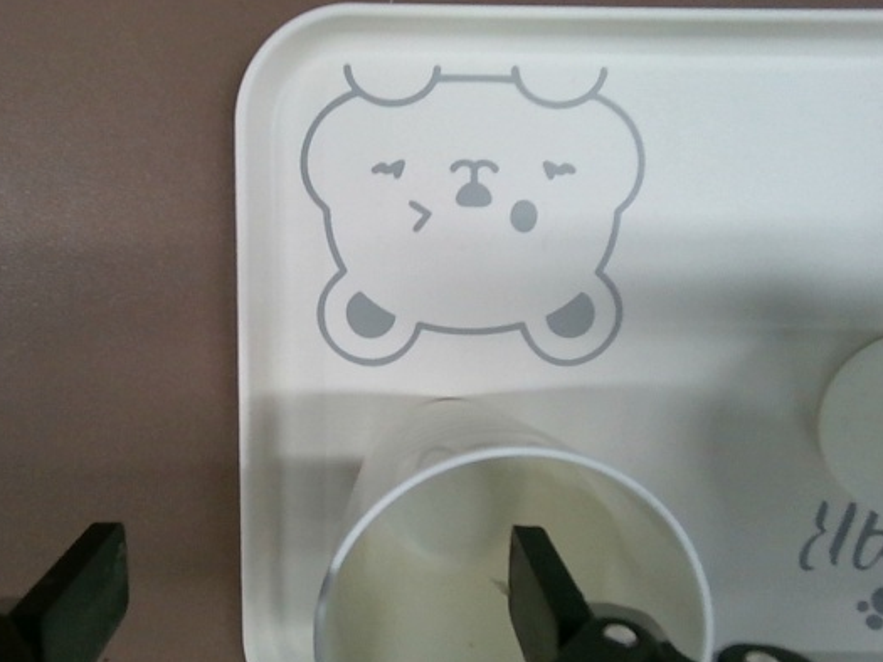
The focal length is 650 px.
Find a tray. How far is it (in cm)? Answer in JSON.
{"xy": [606, 224], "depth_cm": 19.9}
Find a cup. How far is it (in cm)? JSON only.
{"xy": [414, 634], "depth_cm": 18.1}
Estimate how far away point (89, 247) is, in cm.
20.1
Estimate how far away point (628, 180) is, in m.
0.198
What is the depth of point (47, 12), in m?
0.194
